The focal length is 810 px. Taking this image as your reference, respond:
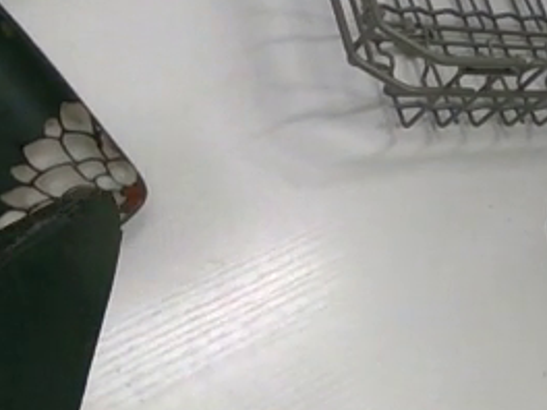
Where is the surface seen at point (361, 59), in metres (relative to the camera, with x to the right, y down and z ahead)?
(0.055, -0.091, 0.497)

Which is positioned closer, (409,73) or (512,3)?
(409,73)

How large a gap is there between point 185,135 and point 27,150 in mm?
86

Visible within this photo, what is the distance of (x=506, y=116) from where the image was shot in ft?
1.839

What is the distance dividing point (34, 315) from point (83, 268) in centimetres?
2.0

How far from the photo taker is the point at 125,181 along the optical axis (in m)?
0.421

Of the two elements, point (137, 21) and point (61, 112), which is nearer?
point (61, 112)

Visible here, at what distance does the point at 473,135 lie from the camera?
21.57 inches

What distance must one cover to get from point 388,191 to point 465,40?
15.2 cm

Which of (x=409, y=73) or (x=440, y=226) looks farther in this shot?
(x=409, y=73)

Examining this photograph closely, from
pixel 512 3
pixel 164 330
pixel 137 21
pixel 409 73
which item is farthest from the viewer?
pixel 512 3

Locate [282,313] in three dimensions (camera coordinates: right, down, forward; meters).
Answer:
(0.006, 0.057, 0.447)

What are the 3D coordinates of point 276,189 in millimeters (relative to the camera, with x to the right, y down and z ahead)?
(3, -10, 476)

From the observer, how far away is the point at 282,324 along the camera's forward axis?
0.444m

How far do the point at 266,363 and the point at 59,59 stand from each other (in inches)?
7.94

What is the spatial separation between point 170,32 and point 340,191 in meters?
0.141

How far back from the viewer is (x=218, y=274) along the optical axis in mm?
443

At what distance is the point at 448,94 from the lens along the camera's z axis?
507 mm

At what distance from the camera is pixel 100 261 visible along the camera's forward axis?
147 mm

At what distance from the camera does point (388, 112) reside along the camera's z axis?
1.737 ft

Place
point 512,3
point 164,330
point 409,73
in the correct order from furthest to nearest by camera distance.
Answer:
point 512,3
point 409,73
point 164,330

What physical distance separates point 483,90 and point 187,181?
8.03 inches

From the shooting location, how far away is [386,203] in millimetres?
499
